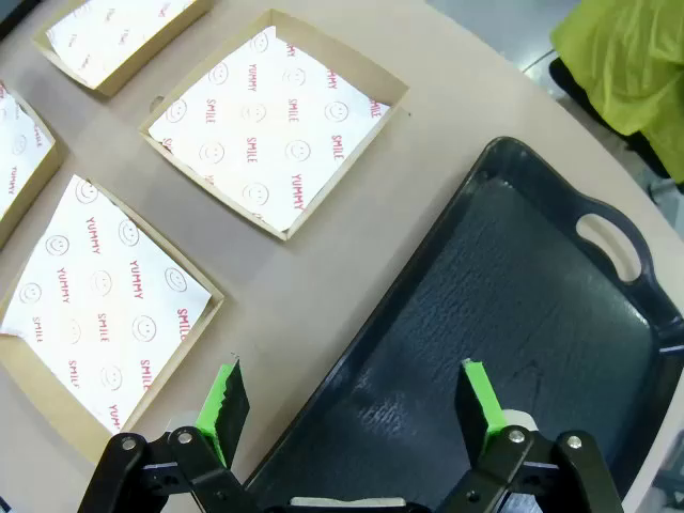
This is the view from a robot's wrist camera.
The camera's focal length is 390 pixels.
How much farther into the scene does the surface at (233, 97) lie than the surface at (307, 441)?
3.6cm
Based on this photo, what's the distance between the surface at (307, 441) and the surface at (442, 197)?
19.6cm
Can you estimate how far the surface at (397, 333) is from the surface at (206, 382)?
12.9cm
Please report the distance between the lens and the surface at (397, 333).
25.0cm
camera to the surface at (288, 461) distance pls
22.7cm
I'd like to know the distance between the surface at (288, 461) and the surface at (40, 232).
24.9cm
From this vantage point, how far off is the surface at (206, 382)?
23.5cm
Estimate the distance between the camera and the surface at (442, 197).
27.8cm
